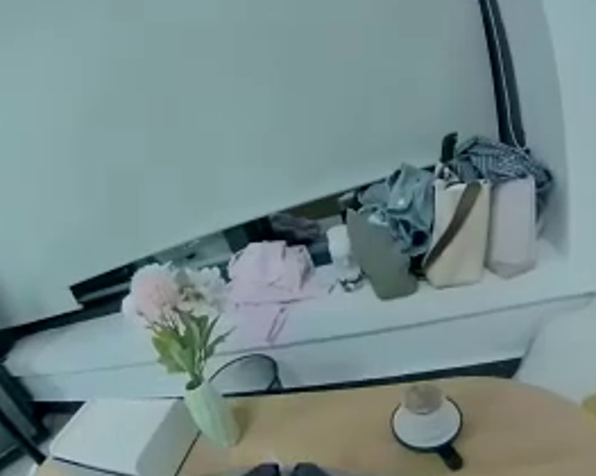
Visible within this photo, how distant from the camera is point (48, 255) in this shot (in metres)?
1.322

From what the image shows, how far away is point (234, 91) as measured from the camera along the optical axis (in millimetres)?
997

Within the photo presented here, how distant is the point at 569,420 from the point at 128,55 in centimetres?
134.9

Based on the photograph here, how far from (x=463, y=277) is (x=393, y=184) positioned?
0.294m

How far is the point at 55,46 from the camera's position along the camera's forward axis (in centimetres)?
99.3

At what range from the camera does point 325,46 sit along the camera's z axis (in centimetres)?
92.0

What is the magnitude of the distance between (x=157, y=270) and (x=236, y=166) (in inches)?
28.53

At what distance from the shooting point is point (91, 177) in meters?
1.158

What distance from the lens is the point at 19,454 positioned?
1270 mm

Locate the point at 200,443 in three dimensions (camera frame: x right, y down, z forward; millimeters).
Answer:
(-163, 332, 485)

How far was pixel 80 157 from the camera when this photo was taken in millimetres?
1132

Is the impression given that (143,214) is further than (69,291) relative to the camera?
No

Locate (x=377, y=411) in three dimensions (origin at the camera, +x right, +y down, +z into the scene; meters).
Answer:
(0.115, 0.243, 0.439)

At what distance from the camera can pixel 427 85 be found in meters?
0.922

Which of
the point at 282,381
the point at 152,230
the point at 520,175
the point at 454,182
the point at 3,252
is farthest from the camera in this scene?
the point at 3,252

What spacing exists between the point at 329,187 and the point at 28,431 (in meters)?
2.017

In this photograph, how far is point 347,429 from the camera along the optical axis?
426 millimetres

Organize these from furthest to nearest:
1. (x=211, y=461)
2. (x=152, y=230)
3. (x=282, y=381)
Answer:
1. (x=152, y=230)
2. (x=282, y=381)
3. (x=211, y=461)

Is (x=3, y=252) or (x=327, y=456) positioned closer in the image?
(x=327, y=456)

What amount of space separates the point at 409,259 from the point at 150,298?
2.127ft

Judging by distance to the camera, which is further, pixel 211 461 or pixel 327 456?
pixel 211 461

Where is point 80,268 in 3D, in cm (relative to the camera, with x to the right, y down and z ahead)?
(-93.0, 10.1, 132.4)

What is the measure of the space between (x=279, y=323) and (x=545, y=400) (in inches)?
28.33
